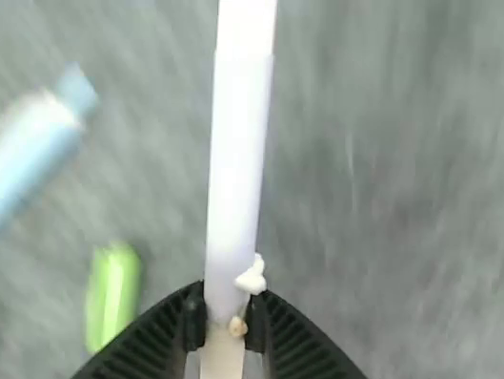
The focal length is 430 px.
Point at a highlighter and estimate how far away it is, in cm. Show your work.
Pixel: (112, 293)
Opposite edges: (86, 295), (137, 302)
Size in the image = sqrt((137 - 86)^2 + (302 - 295)^2) = 51 px
True size ≈ 2.0 cm
Distance from the camera = focal length * true size / size in the image = 430 * 2.0 / 51 = 16.9 cm
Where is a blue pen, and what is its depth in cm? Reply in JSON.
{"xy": [18, 181], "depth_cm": 15.1}
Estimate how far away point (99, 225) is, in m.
0.162
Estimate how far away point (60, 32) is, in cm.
14.6
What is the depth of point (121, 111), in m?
0.154
